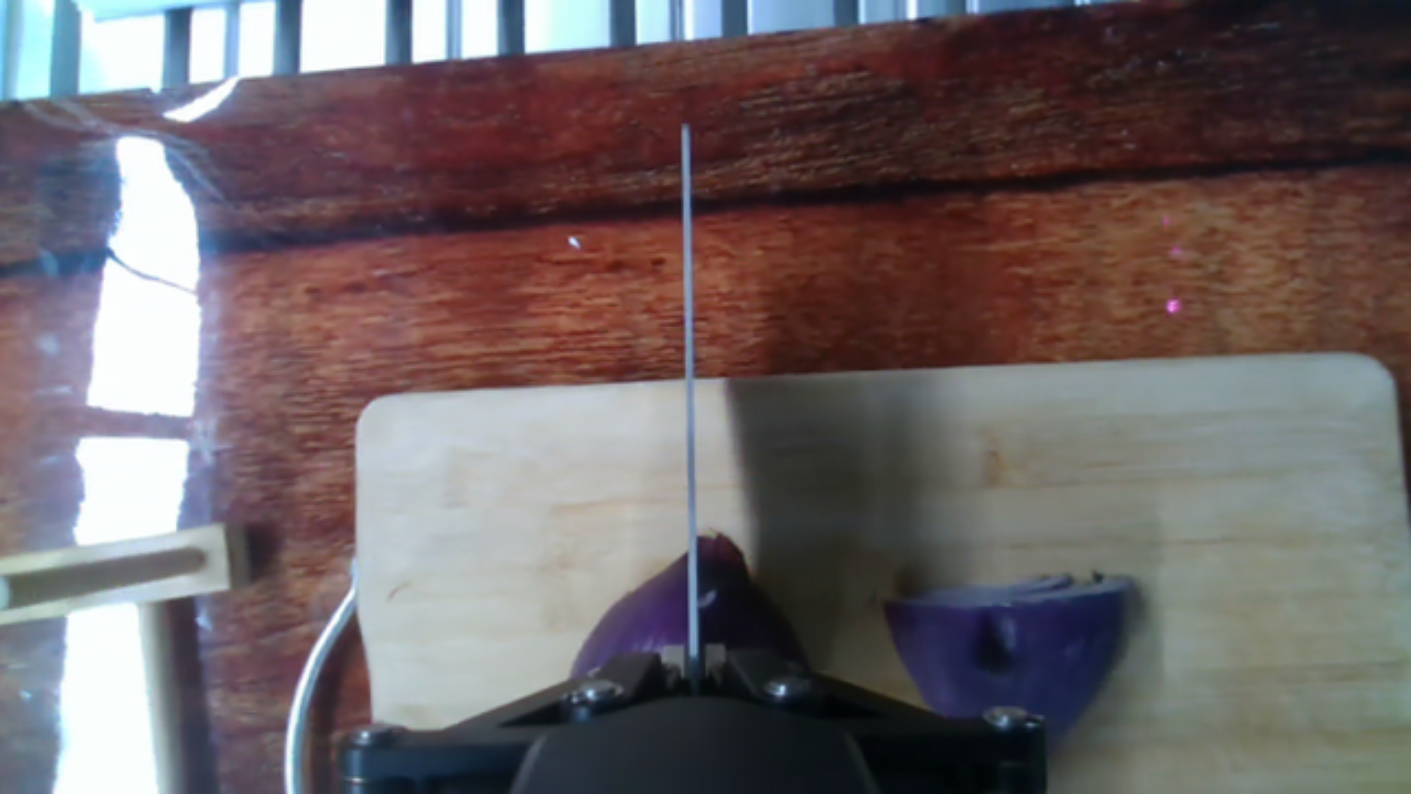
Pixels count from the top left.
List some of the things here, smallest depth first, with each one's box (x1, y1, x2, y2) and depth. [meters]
1. light wooden object: [0, 525, 249, 624], 0.242 m
2. purple onion half: [884, 576, 1135, 739], 0.282 m
3. wooden cutting board: [357, 355, 1411, 794], 0.317 m
4. light wooden object: [137, 602, 185, 794], 0.326 m

